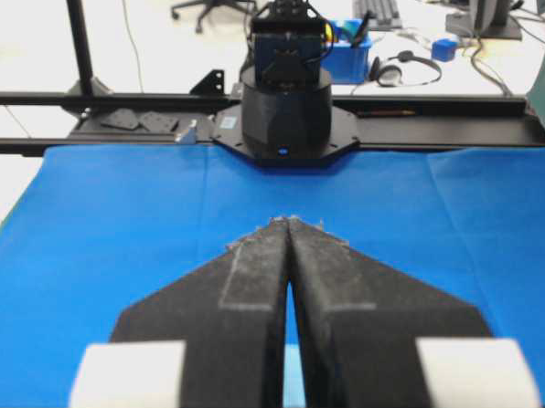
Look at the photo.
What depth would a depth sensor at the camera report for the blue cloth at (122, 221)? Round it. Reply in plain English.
The scene depth at the blue cloth at (122, 221) is 64 centimetres.
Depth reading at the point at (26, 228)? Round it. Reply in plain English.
The camera sees the point at (26, 228) at a depth of 63 centimetres.
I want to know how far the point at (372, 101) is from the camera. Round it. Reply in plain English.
The distance between the lens and the point at (372, 101) is 87 centimetres.
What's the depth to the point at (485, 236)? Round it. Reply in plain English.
The camera is separated from the point at (485, 236) by 61 centimetres.
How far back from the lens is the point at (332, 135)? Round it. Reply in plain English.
Measured from the camera, the point at (332, 135) is 77 centimetres away.
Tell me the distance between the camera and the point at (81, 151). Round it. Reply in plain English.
The z-distance from the camera to the point at (81, 151) is 77 centimetres.
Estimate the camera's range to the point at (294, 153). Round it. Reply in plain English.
Judging by eye, the point at (294, 153) is 73 centimetres from the camera.
